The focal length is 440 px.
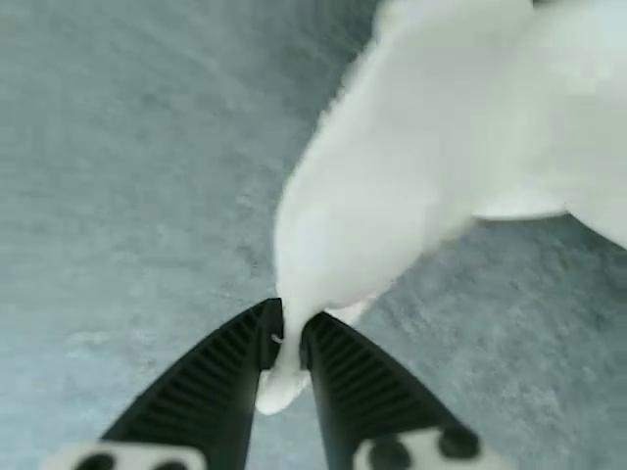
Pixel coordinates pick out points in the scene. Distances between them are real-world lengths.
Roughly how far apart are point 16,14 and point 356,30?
191 mm

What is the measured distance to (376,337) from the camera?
0.806 feet

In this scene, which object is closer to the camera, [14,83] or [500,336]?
[500,336]

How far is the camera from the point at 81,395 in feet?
0.986

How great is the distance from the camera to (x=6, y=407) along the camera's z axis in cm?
32.0

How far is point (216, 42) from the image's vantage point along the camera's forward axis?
0.225m

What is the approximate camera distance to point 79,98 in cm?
24.9

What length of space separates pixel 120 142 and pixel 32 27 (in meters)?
0.078

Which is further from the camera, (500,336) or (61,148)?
(61,148)

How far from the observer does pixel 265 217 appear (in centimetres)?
24.3

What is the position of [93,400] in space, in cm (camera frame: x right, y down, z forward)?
(-14.7, 11.1, 29.9)

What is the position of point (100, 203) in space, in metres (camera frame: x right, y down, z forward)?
(-0.126, -0.019, 0.264)

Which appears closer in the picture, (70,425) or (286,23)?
(286,23)

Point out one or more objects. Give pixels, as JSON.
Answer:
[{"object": "white shirt", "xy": [431, 146]}]

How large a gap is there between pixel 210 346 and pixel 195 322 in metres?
0.170

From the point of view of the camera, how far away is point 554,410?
233mm

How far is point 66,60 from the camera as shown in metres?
0.245

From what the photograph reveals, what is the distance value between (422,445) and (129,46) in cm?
24.0
